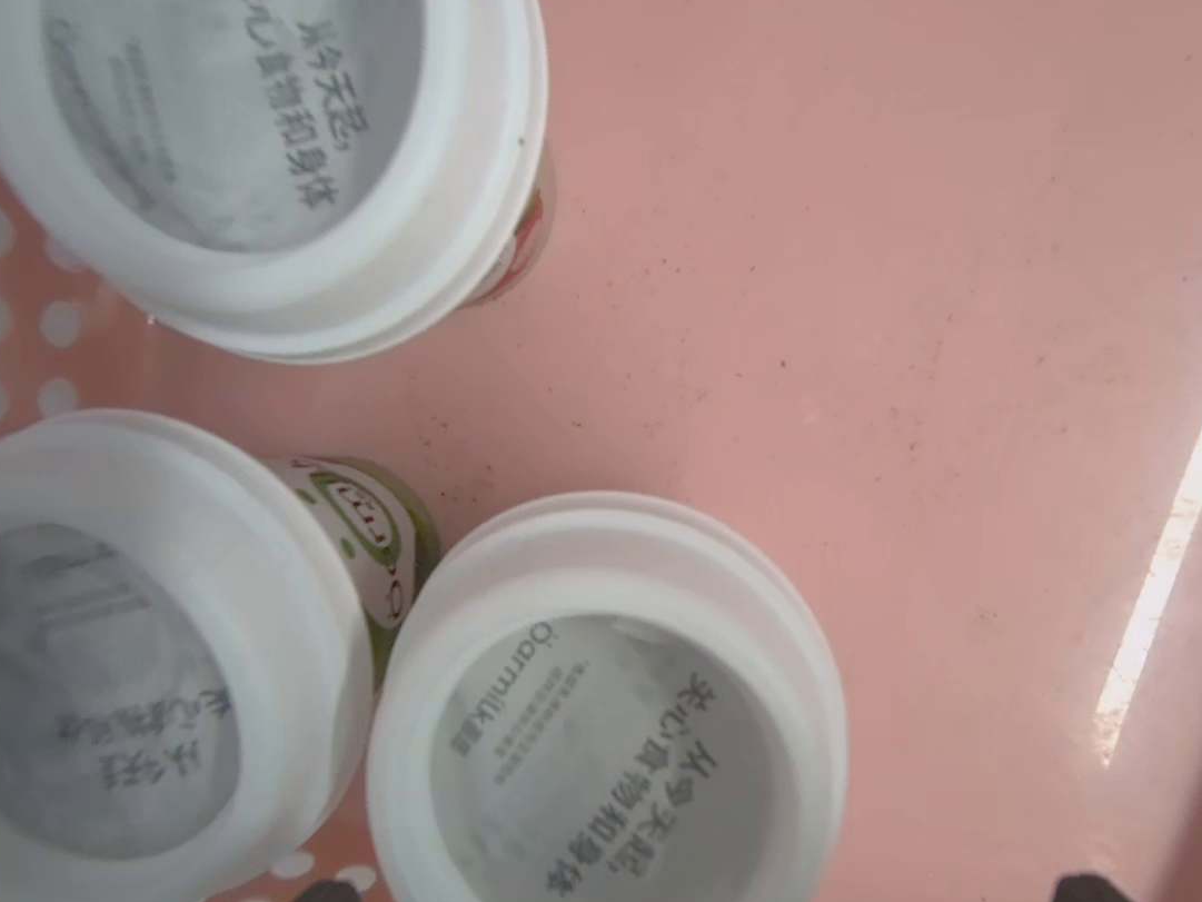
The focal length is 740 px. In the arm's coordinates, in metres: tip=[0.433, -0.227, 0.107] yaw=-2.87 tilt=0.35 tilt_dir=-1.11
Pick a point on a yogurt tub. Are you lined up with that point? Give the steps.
Yogurt tub: pixel (120, 617)
Spot straight below the gripper: (670, 826)
Offset right in the picture ≈ -0.076 m
Offset up in the picture ≈ 0.030 m
Picture right, in the arm's axes = (cos(yaw), sin(yaw)) = (cos(-2.87), sin(-2.87)) = (-0.963, -0.268)
Picture up, in the arm's axes = (-sin(yaw), cos(yaw)) = (0.268, -0.963)
Move = offset right × picture right + offset up × picture up = -0.076 × (-0.963, -0.268) + 0.030 × (0.268, -0.963) = (0.081, -0.009) m
Target = tip + move = (0.433, -0.227) + (0.081, -0.009) = (0.514, -0.236) m
Length of the move = √(0.081² + (-0.009)²) = 0.081 m
Lined up (within 0.02 m)? 0.081 ≥ 0.02, so no
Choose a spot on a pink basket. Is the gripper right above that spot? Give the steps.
Pink basket: pixel (1002, 43)
Spot straight below the gripper: (670, 826)
Offset right in the picture ≈ 0.066 m
Offset up in the picture ≈ 0.127 m
Picture right, in the arm's axes = (cos(yaw), sin(yaw)) = (cos(-2.87), sin(-2.87)) = (-0.963, -0.268)
Picture up, in the arm's axes = (-sin(yaw), cos(yaw)) = (0.268, -0.963)
Move = offset right × picture right + offset up × picture up = 0.066 × (-0.963, -0.268) + 0.127 × (0.268, -0.963) = (-0.030, -0.140) m
Target = tip + move = (0.433, -0.227) + (-0.030, -0.140) = (0.403, -0.367) m
Length of the move = √((-0.030)² + (-0.140)²) = 0.143 m
Lined up (within 0.02 m)? 0.143 ≥ 0.02, so no
